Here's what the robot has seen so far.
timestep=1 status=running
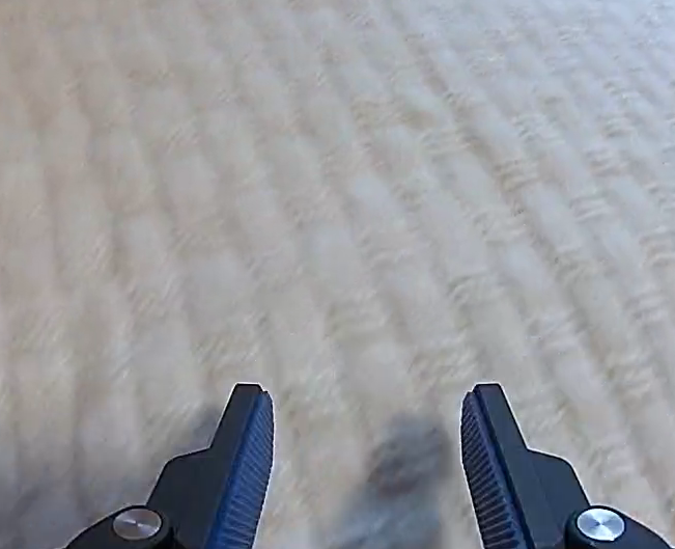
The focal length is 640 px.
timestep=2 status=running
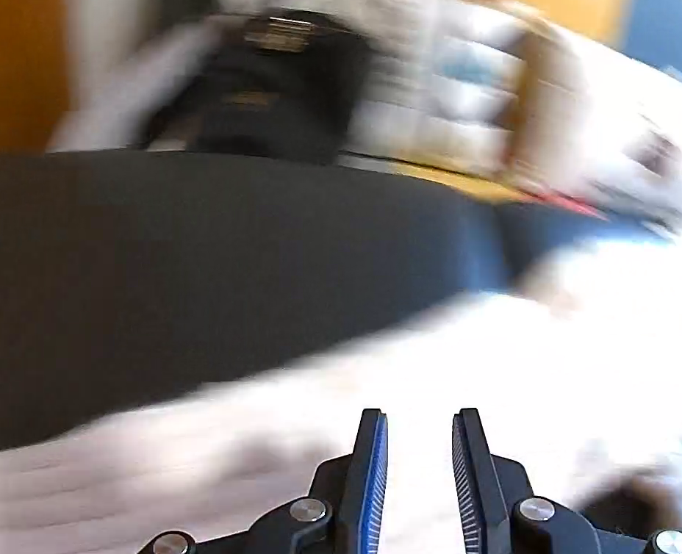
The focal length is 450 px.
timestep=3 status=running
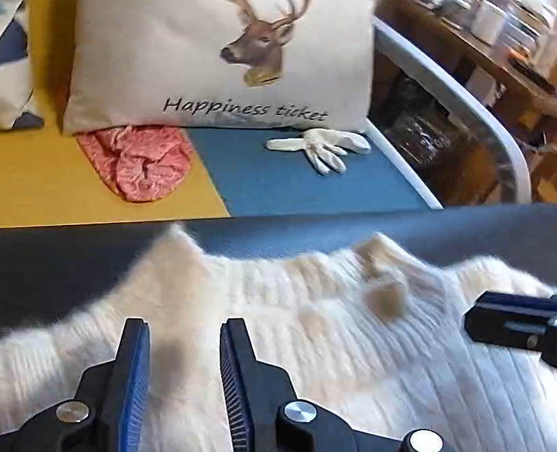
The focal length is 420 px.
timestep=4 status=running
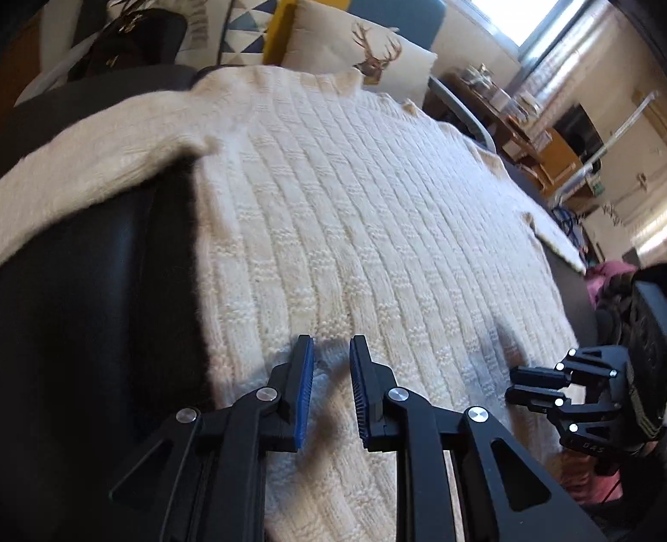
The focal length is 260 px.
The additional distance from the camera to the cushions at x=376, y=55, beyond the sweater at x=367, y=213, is 40 centimeters.
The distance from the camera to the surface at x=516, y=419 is 15 centimeters.
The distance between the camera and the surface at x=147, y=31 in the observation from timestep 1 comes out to 23 centimeters.
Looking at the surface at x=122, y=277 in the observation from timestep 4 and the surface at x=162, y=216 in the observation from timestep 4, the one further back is the surface at x=162, y=216 in the observation from timestep 4.
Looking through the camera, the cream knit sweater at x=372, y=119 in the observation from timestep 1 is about 21 centimeters away.
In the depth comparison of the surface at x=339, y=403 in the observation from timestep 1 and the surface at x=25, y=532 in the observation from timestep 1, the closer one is the surface at x=25, y=532 in the observation from timestep 1.
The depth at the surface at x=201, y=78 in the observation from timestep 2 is 67 centimeters.
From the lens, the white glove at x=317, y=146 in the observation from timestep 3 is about 67 centimeters away.
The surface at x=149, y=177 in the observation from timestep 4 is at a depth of 13 centimeters.
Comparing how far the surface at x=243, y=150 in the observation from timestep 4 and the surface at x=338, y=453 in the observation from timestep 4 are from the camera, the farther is the surface at x=243, y=150 in the observation from timestep 4.
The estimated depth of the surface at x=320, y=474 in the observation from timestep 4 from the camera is 10 centimeters.
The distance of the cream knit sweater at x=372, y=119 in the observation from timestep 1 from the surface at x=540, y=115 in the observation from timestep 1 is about 6 centimeters.
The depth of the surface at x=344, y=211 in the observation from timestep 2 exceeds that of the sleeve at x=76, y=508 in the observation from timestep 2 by 18 centimeters.
